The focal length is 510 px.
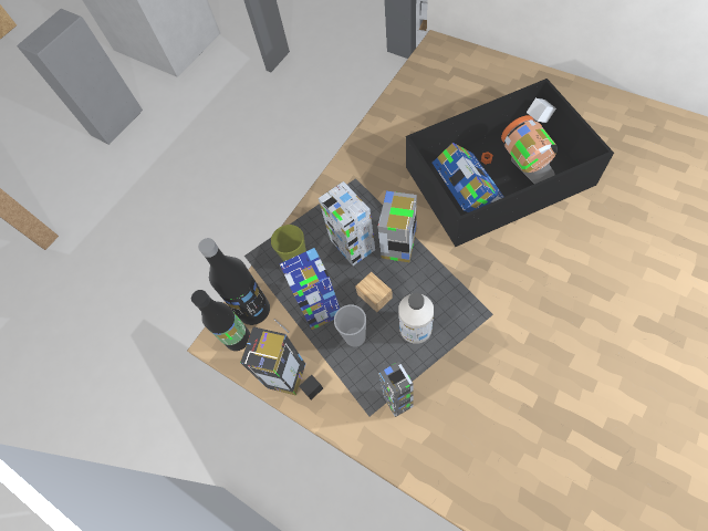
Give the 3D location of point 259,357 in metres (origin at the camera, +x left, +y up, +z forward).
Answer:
(0.168, -0.164, 0.899)

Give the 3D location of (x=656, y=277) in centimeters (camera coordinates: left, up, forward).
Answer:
(-65.6, -2.5, 109.5)

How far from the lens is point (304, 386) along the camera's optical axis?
1026 mm

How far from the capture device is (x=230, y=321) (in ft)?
3.303

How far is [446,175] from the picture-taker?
1.169 meters

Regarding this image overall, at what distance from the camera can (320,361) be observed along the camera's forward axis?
1.086 metres

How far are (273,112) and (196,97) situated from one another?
1.447 ft

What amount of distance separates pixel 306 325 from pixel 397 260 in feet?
0.844

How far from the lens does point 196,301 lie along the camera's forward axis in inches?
36.30

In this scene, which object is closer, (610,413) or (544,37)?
(610,413)

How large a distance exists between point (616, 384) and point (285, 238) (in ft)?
2.489

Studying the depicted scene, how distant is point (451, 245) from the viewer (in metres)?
1.182

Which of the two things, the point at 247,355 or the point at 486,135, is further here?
the point at 486,135

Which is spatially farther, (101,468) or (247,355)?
(101,468)

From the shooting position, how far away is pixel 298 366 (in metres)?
1.033

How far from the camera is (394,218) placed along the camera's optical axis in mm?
1060

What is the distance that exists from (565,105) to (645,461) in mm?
784

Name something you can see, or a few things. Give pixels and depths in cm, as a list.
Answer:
- box (466, 178): 113.4 cm
- jar (529, 144): 110.7 cm
- block (374, 291): 109.6 cm
